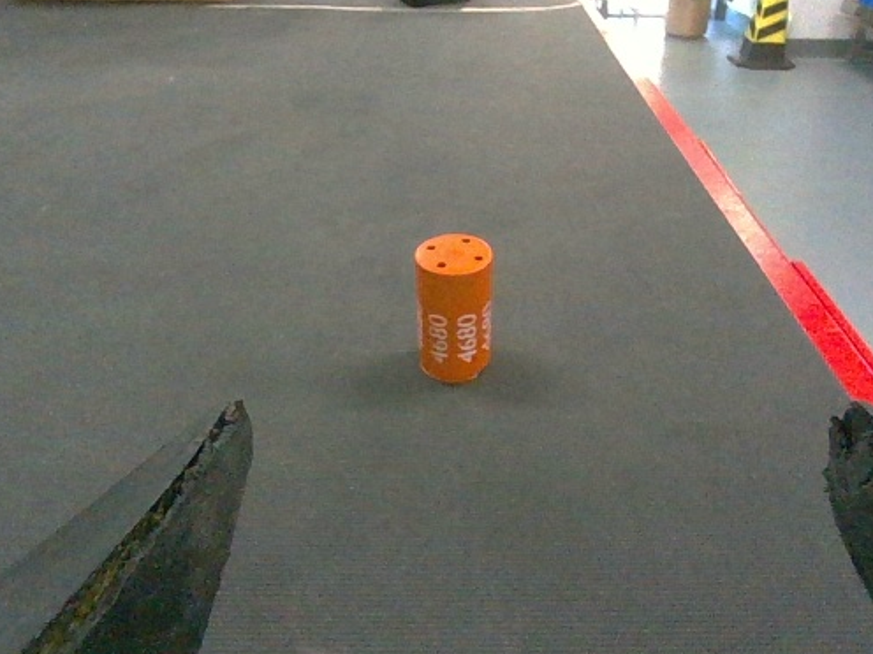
What's the lateral misalignment of the orange cap relative to the jaws (centimeters)? Just the number. Positive means right.
-2.1

